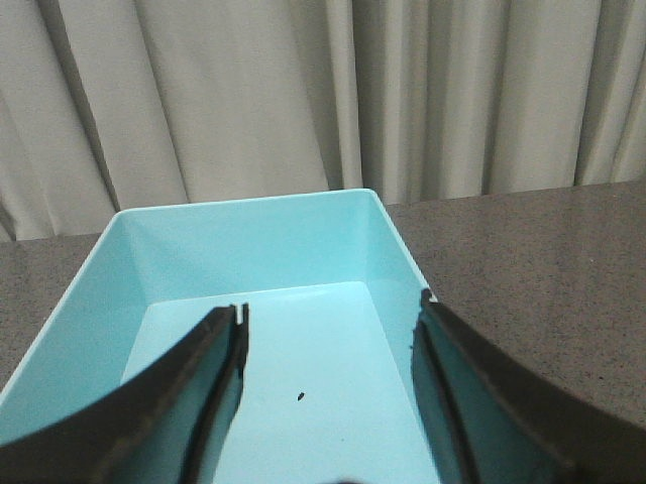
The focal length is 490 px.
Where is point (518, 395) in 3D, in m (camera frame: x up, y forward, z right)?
(-0.026, 0.075, 0.029)

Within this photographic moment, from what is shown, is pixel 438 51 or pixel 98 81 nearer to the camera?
pixel 98 81

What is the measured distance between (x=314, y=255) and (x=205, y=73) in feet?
0.905

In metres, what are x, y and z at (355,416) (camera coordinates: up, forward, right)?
(-0.139, 0.351, 0.023)

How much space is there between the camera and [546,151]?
693 mm

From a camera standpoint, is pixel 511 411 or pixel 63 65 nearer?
pixel 511 411

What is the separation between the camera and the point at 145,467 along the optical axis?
0.068m

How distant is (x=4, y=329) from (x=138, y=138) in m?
0.246

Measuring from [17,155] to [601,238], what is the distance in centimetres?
68.8

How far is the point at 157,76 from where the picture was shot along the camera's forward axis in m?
0.589

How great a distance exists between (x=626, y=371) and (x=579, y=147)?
1.395 ft

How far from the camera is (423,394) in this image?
110 mm

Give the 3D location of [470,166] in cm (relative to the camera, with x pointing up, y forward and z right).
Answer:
(7.3, 69.0, 20.4)

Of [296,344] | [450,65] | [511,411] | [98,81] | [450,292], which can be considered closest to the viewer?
[511,411]

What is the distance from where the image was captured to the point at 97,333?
1.193 feet

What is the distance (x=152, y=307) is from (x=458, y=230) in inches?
14.14

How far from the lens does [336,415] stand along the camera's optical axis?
0.353 m

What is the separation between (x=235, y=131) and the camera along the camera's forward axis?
0.625 m

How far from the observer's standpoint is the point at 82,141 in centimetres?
59.2

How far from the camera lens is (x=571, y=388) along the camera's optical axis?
1.203ft

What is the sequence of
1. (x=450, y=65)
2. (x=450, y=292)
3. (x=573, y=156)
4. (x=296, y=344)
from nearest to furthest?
(x=296, y=344) → (x=450, y=292) → (x=450, y=65) → (x=573, y=156)

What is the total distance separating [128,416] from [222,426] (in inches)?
1.43

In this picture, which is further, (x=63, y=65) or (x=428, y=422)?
(x=63, y=65)
